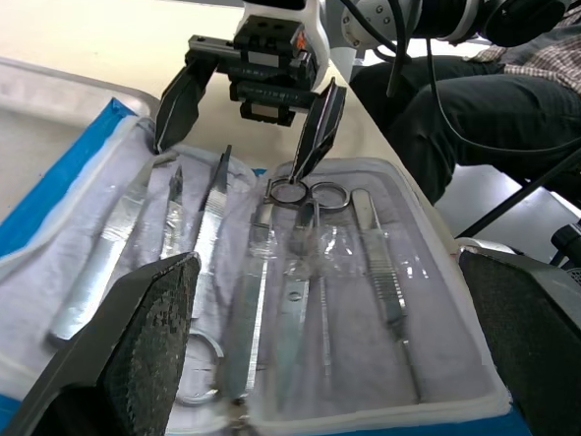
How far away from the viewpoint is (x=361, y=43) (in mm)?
331

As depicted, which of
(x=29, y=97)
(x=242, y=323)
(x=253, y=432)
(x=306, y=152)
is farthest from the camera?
(x=29, y=97)

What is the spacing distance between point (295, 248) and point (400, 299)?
0.05 metres

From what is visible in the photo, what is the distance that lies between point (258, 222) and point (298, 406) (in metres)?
0.09

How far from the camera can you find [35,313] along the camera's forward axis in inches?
5.23

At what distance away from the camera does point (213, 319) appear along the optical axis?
14.5 cm

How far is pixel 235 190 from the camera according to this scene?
0.690 ft

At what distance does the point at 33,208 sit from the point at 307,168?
4.93 inches

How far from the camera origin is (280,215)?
0.645 ft

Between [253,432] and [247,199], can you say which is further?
[247,199]

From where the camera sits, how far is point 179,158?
218 mm

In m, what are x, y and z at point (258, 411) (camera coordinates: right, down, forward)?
(-0.010, 0.061, 0.121)

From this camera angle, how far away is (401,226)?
0.665 ft

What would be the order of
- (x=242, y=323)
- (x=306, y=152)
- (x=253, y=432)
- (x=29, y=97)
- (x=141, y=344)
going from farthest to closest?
(x=29, y=97), (x=306, y=152), (x=242, y=323), (x=253, y=432), (x=141, y=344)

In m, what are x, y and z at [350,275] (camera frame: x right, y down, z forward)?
(0.027, 0.025, 0.171)

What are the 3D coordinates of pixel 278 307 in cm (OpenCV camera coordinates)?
(-0.5, 3.5, 15.3)

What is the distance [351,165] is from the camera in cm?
24.6

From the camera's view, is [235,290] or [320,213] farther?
[320,213]

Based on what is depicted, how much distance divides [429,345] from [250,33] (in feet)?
0.63

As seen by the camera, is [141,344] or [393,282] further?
[393,282]

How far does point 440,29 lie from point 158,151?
262mm

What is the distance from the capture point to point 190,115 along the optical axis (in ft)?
0.77

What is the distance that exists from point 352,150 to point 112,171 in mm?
152
